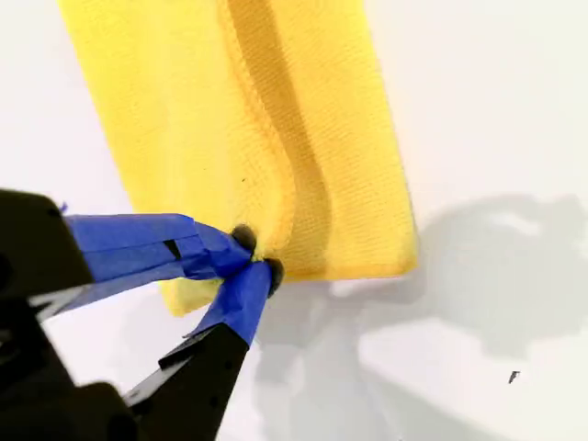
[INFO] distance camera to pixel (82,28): 19.1 centimetres
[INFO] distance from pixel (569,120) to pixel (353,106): 6.5 centimetres
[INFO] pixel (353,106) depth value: 14.3 centimetres
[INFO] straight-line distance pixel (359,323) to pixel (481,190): 6.7 centimetres
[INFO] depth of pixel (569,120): 12.3 centimetres
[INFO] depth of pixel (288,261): 15.5 centimetres
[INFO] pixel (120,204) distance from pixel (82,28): 8.2 centimetres
